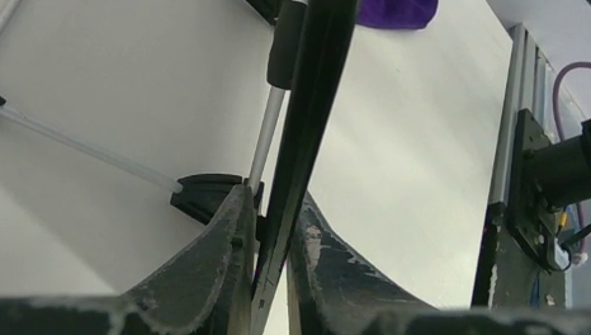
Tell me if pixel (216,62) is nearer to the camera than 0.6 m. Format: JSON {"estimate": true}
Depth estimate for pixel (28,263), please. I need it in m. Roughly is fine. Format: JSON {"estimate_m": 0.20}
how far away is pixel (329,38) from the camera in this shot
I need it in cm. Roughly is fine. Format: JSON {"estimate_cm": 7}
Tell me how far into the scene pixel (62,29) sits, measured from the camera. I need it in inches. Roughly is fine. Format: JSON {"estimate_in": 10}
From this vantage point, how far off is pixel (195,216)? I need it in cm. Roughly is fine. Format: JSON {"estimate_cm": 26}
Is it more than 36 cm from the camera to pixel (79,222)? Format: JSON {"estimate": false}
